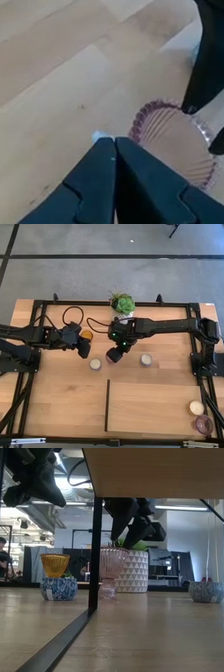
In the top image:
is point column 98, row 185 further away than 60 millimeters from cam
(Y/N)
Y
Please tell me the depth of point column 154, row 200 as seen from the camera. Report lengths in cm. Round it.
approx. 7 centimeters
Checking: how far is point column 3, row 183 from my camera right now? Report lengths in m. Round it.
approx. 0.28 meters
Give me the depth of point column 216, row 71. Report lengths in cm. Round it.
approx. 25 centimeters
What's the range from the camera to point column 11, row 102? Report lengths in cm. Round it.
approx. 31 centimeters
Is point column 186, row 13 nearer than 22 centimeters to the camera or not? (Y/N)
N
